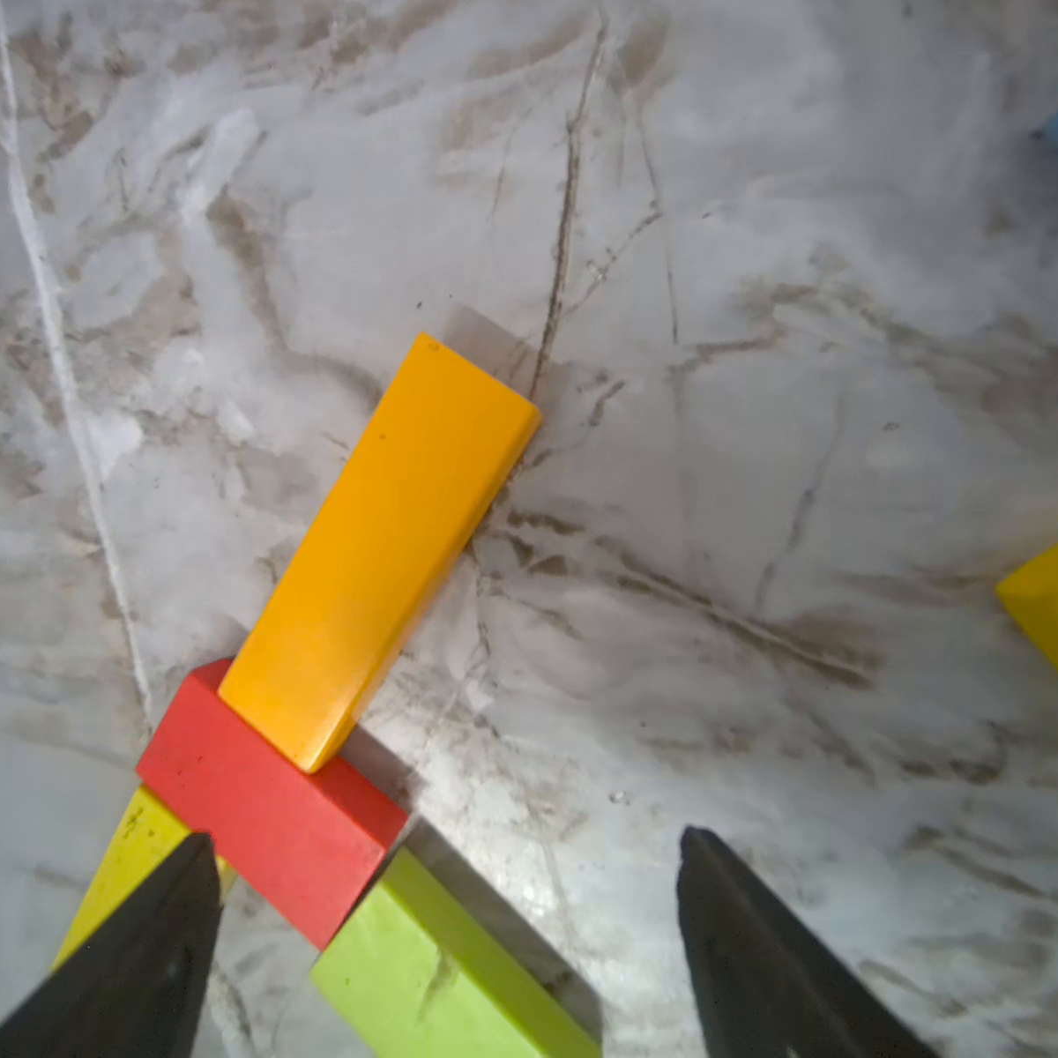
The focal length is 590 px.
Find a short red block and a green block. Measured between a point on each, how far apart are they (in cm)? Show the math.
Short red block: at (308, 831), depth ~ 13.3 cm
Green block: at (413, 972), depth ~ 12.7 cm
Offset in the image plane ~ 3.5 cm
Depth offset = 13.3 - 12.7 = 0.6 cm
Distance = sqrt(offset in the image plane**2 + depth offset**2) = sqrt(3.5**2 + 0.6**2) = 3.6 cm
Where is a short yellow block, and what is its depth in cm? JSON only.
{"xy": [149, 835], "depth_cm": 14.4}
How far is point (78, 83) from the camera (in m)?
0.162
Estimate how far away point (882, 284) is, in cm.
11.5
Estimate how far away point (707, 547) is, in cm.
12.4
